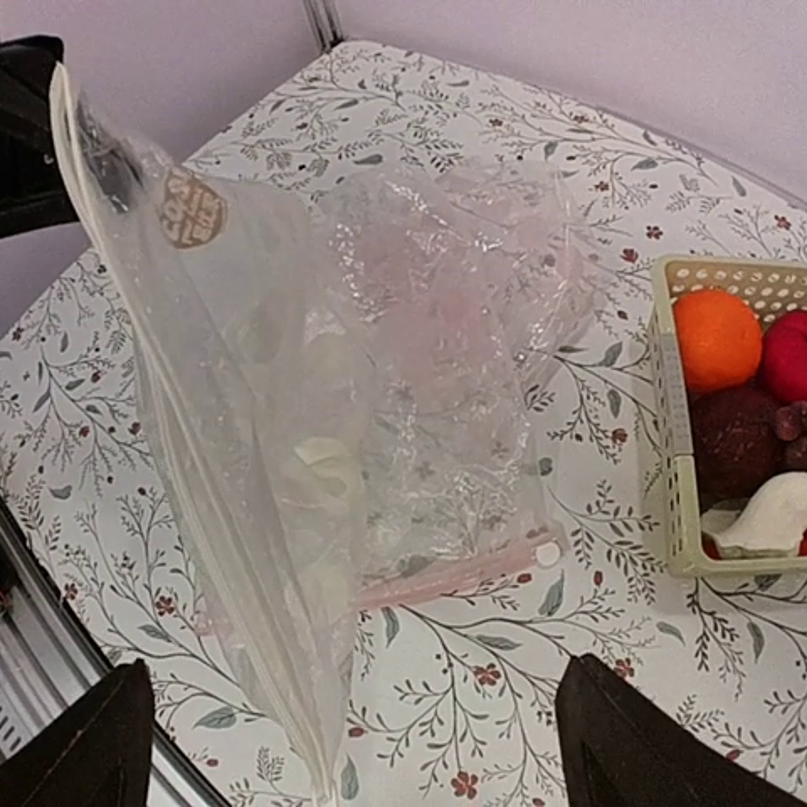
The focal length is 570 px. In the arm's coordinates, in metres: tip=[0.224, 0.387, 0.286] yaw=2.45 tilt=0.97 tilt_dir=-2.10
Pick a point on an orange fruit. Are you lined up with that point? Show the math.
Orange fruit: at (720, 335)
Where the gripper would land, going straight down: (455, 689)
Error right in the picture ~ 0.200 m
Error up in the picture ~ 0.186 m
Picture right, in the arm's axes = (cos(yaw), sin(yaw)) = (cos(2.45), sin(2.45)) = (-0.770, 0.638)
Picture up, in the arm's axes = (-sin(yaw), cos(yaw)) = (-0.638, -0.770)
Move = error right * picture right + error up * picture up = 0.200 * (-0.770, 0.638) + 0.186 * (-0.638, -0.770) = (-0.273, -0.016) m
Target = tip + move = (0.224, 0.387) + (-0.273, -0.016) = (-0.049, 0.371) m
Length of the move = sqrt((-0.273)**2 + (-0.016)**2) = 0.273 m
Lined up (within 0.02 m)? 0.273 >= 0.02, so no
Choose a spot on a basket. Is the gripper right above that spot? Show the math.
Basket: at (775, 290)
Where the gripper would land, going straight down: (455, 689)
Error right in the picture ~ 0.271 m
Error up in the picture ~ 0.226 m
Picture right, in the arm's axes = (cos(yaw), sin(yaw)) = (cos(2.45), sin(2.45)) = (-0.770, 0.638)
Picture up, in the arm's axes = (-sin(yaw), cos(yaw)) = (-0.638, -0.770)
Move = error right * picture right + error up * picture up = 0.271 * (-0.770, 0.638) + 0.226 * (-0.638, -0.770) = (-0.353, -0.001) m
Target = tip + move = (0.224, 0.387) + (-0.353, -0.001) = (-0.129, 0.386) m
Length of the move = sqrt((-0.353)**2 + (-0.001)**2) = 0.353 m
Lined up (within 0.02 m)? 0.353 >= 0.02, so no
